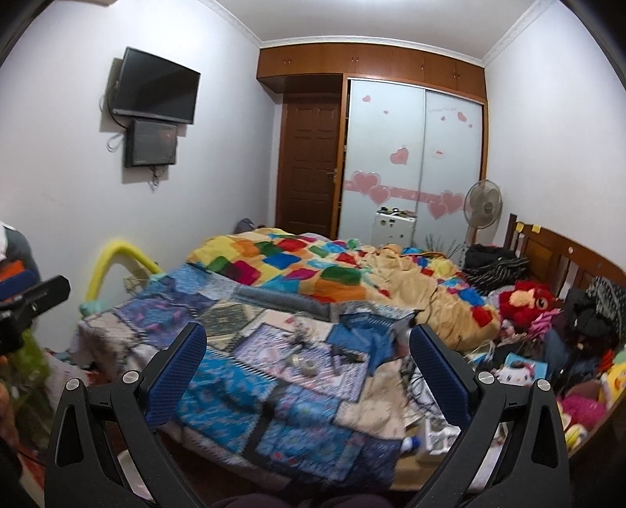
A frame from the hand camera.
Tell me the distance from the viewpoint to the spot at pixel (286, 375). Report lengths in millimetres. Answer: 504
which is deeper the spot at pixel (385, 444) or the spot at pixel (338, 296) Answer: spot at pixel (338, 296)
Determine whether the spot at pixel (504, 325) or the spot at pixel (446, 98) is closer to the camera. Answer: spot at pixel (504, 325)
Tell me how far into the scene the spot at pixel (237, 371) sits, measured from the camera. Report lengths in millimetres. Answer: 498
How far does the camera sit from the spot at pixel (391, 182) in millimetres? Answer: 2185
Please give distance of the spot at pixel (338, 296) from the spot at pixel (286, 375). Report lengths in millimetres. Answer: 366
How far apart are the spot at pixel (391, 182) and the spot at pixel (385, 444) in real space, point to point in millimetres? Answer: 2243
What's the straight distance from the spot at pixel (237, 371) over to the spot at pixel (504, 325) in millimetres? Answer: 1069
